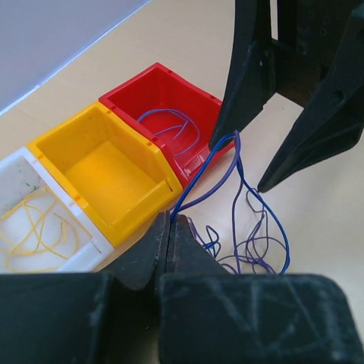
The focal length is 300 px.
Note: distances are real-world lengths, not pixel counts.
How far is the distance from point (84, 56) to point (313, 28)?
0.562 meters

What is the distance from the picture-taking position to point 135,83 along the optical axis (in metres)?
0.466

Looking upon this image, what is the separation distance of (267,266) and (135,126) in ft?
0.828

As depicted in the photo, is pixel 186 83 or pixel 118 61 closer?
pixel 186 83

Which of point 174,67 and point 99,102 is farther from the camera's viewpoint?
point 174,67

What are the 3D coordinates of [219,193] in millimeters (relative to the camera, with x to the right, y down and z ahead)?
(55, 17, 436)

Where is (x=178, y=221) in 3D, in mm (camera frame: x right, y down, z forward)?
(-1, 17, 128)

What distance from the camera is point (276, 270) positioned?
37.3 centimetres

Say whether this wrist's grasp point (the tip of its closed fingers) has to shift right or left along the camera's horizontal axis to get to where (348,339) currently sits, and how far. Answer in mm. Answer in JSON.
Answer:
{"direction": "right", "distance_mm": 21}

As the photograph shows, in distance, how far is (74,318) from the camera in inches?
1.21

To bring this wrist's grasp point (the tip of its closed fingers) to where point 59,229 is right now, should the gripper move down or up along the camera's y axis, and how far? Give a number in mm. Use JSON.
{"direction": "down", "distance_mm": 48}

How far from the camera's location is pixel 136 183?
44.8 cm

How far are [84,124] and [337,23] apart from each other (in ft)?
1.174

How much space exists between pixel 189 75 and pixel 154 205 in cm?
30.9

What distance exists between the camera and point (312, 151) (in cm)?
21.2

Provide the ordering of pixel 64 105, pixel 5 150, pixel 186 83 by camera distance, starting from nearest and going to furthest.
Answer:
1. pixel 186 83
2. pixel 5 150
3. pixel 64 105

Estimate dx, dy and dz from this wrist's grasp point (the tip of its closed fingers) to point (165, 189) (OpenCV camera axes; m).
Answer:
(-0.017, -0.008, 0.249)

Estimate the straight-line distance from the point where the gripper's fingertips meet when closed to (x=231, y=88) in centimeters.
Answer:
11.4

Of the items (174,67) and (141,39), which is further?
(141,39)

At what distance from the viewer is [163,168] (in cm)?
39.1

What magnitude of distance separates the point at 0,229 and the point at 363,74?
1.480 feet

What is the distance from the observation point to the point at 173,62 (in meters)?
0.604

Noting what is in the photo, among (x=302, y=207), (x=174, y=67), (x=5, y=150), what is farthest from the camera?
(x=174, y=67)

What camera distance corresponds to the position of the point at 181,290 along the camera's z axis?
0.032 m

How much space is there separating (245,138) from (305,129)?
12.32 inches

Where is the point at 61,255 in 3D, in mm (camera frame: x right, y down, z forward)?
(-159, 98, 390)

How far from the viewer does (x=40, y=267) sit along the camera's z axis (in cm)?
38.3
